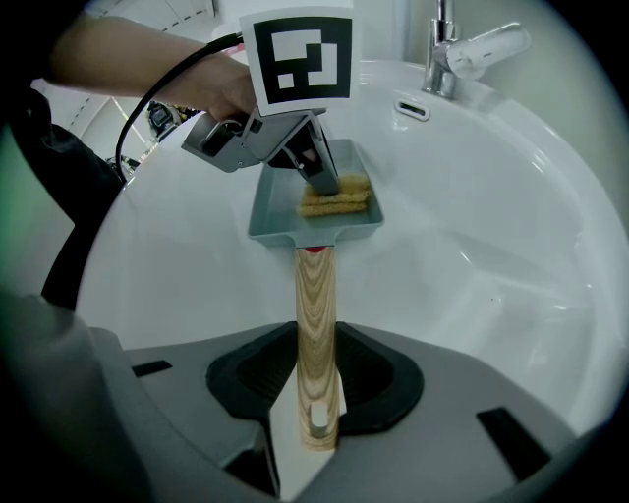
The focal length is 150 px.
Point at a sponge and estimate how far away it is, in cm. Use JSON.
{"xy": [355, 193], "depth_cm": 18.5}
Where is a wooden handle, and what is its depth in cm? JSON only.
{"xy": [317, 381], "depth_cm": 9.8}
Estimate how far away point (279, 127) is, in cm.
7.9
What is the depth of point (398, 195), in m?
0.199
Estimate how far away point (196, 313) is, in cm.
16.8
